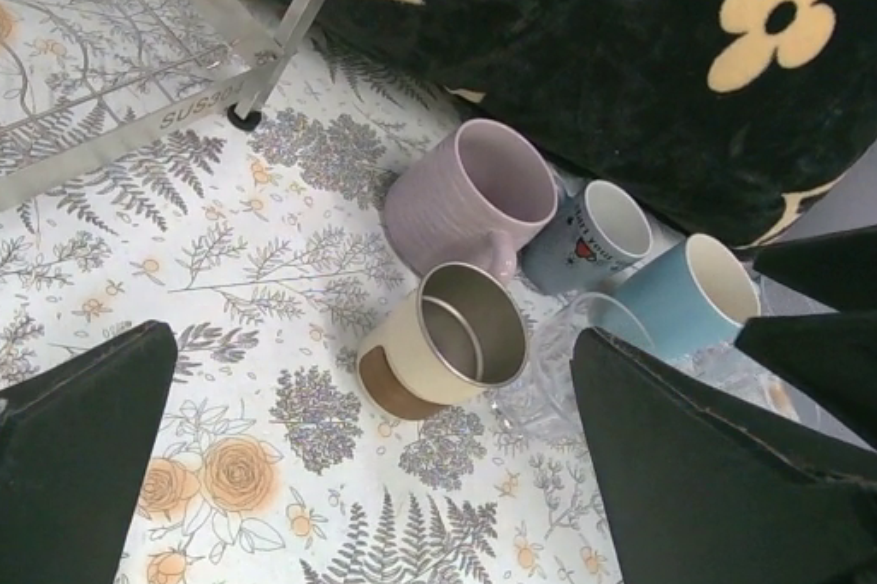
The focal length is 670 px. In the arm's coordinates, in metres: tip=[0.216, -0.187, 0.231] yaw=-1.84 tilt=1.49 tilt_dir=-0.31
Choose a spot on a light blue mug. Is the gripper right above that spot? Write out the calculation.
Light blue mug: at (679, 299)
Spot straight below the gripper: (123, 534)
Offset right in the picture ≈ 0.345 m
Offset up in the picture ≈ 0.190 m
Picture right, in the arm's axes = (cos(yaw), sin(yaw)) = (cos(-1.84), sin(-1.84)) = (-0.266, -0.964)
Picture up, in the arm's axes = (-sin(yaw), cos(yaw)) = (0.964, -0.266)
Move = offset right × picture right + offset up × picture up = 0.345 × (-0.266, -0.964) + 0.190 × (0.964, -0.266) = (0.091, -0.383) m
Goal = tip + move = (0.216, -0.187) + (0.091, -0.383) = (0.307, -0.570) m
Distance to move = √(0.091² + (-0.383)²) = 0.394 m
Lined up (within 0.02 m)? 0.394 ≥ 0.02, so no
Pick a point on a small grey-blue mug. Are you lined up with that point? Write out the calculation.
Small grey-blue mug: at (600, 231)
Spot straight below the gripper: (123, 534)
Offset right in the picture ≈ 0.268 m
Offset up in the picture ≈ 0.221 m
Picture right, in the arm's axes = (cos(yaw), sin(yaw)) = (cos(-1.84), sin(-1.84)) = (-0.266, -0.964)
Picture up, in the arm's axes = (-sin(yaw), cos(yaw)) = (0.964, -0.266)
Move = offset right × picture right + offset up × picture up = 0.268 × (-0.266, -0.964) + 0.221 × (0.964, -0.266) = (0.142, -0.317) m
Goal = tip + move = (0.216, -0.187) + (0.142, -0.317) = (0.358, -0.504) m
Distance to move = √(0.142² + (-0.317)²) = 0.347 m
Lined up (within 0.02 m)? 0.347 ≥ 0.02, so no
